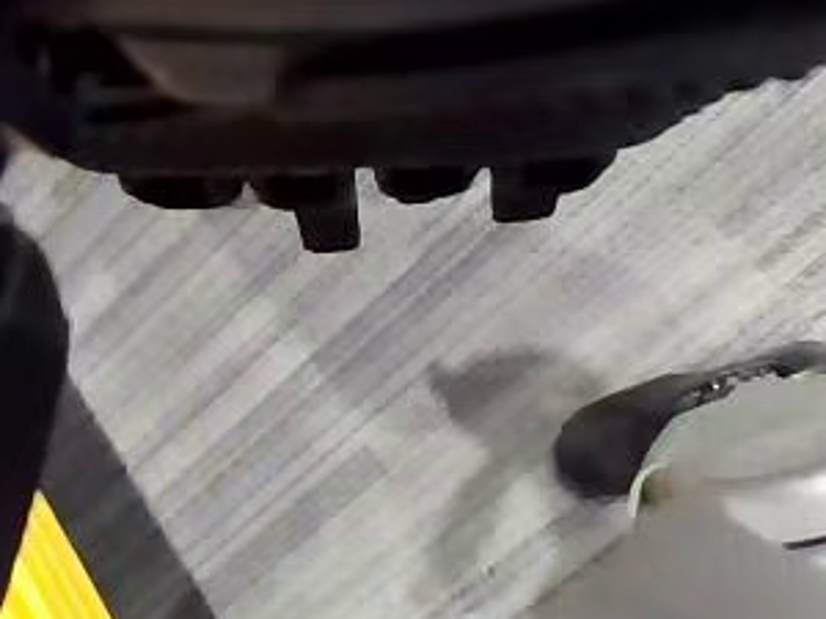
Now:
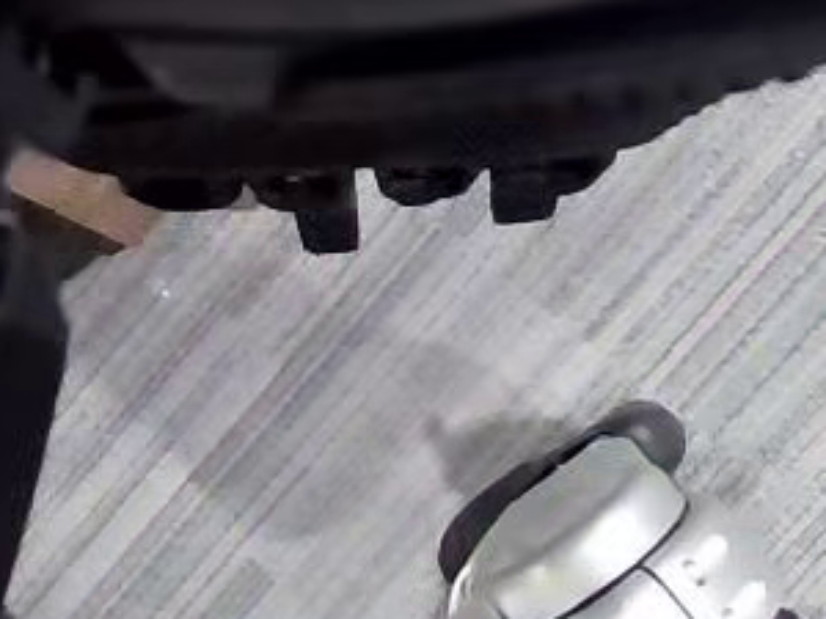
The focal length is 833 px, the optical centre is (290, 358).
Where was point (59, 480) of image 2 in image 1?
[177, 343]
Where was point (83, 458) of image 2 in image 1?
[205, 324]
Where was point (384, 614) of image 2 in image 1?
[496, 517]
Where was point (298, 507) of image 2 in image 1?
[421, 401]
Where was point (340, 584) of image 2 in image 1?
[454, 482]
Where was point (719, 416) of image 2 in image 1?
out of view
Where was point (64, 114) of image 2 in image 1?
on the gripper
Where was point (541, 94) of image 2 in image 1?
on the gripper
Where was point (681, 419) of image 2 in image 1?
out of view
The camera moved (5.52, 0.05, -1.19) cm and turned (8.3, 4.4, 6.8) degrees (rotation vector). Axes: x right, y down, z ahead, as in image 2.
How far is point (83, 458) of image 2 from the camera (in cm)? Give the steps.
Match in image 1: (205, 324)
Lens distortion: small
Corrected for the turn = (205, 324) rotated by (-8.3, -4.4, -6.8) degrees = (143, 459)
Disparity in x = 143 - 83 = 60 px
Pixels from centre = 143 - 290 = -147 px
Depth = (focal length * move right - pixels from centre * move ahead) / disparity = (833 * 5.52 - (-147) * (-1.19)) / 60 = (4598.16 - 174.93) / 60 = 4423.23 / 60 = 73.7 cm
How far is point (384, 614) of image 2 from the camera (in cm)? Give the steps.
Match in image 1: (496, 517)
Lens distortion: small
Corrected for the turn = (496, 517) rotated by (-8.3, -4.4, -6.8) degrees = (460, 620)
Disparity in x = 460 - 384 = 76 px
Pixels from centre = 460 - 290 = 170 px
Depth = (focal length * move right - pixels from centre * move ahead) / disparity = (833 * 5.52 - 170 * (-1.19)) / 76 = (4598.16 - (-202.3)) / 76 = 4800.46 / 76 = 63.2 cm
